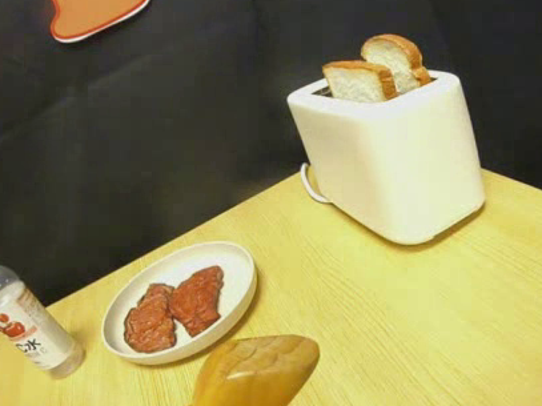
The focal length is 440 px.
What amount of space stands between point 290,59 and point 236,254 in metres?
0.380

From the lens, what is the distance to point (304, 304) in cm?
41.6

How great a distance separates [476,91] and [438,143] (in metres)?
0.478

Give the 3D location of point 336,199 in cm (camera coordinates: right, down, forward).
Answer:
(8.1, -0.6, 51.8)

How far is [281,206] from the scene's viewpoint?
2.071 ft

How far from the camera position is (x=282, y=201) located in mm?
646

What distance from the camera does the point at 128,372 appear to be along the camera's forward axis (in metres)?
0.413

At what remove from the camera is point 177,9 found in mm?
582

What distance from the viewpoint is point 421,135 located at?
0.353 m

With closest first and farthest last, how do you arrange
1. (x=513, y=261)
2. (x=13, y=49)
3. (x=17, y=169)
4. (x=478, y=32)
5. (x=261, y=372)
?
1. (x=261, y=372)
2. (x=513, y=261)
3. (x=13, y=49)
4. (x=17, y=169)
5. (x=478, y=32)

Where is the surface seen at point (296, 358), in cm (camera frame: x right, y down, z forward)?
(0.8, 4.6, 10.5)

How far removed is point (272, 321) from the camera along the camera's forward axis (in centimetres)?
41.0

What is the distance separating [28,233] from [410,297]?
0.590 meters

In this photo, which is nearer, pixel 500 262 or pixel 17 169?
pixel 500 262

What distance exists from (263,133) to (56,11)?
0.405 metres

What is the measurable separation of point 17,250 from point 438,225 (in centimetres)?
63.8

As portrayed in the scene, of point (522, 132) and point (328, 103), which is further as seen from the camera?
point (522, 132)

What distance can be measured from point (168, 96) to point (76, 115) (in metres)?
0.147

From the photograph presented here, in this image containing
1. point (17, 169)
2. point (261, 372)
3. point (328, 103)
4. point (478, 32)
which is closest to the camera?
point (261, 372)

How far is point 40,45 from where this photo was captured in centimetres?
53.2

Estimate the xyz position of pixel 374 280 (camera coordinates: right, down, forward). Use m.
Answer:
(0.104, 0.085, 0.407)

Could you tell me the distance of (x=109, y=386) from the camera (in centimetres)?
39.9

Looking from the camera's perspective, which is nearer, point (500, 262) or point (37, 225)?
point (500, 262)
